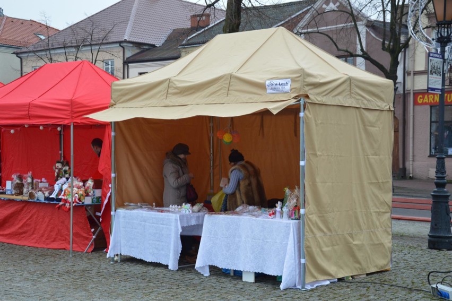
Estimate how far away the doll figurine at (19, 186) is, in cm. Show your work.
Opposite edges: (19, 173), (17, 195)
Actual size ≈ 39.2 cm
Apparent size = √((19 − 17)² + (195 − 173)²) = 22 px
Focal length ≈ 660 px
Depth = focal length × actual size ÷ apparent size = 660 × 39.2 ÷ 22 = 1176.0 cm
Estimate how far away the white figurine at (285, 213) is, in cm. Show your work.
Opposite edges: (285, 205), (285, 220)
Actual size ≈ 17.0 cm
Apparent size = 220 − 205 = 15 px
Depth = focal length × actual size ÷ apparent size = 660 × 17.0 ÷ 15 = 748.0 cm
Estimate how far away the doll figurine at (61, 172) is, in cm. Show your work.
Opposite edges: (57, 160), (57, 180)
Actual size ≈ 35.4 cm
Apparent size = 180 − 160 = 20 px
Depth = focal length × actual size ÷ apparent size = 660 × 35.4 ÷ 20 = 1168.2 cm
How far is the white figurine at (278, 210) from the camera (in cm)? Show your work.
Opposite edges: (278, 201), (278, 219)
Actual size ≈ 21.6 cm
Apparent size = 219 − 201 = 18 px
Depth = focal length × actual size ÷ apparent size = 660 × 21.6 ÷ 18 = 792.0 cm
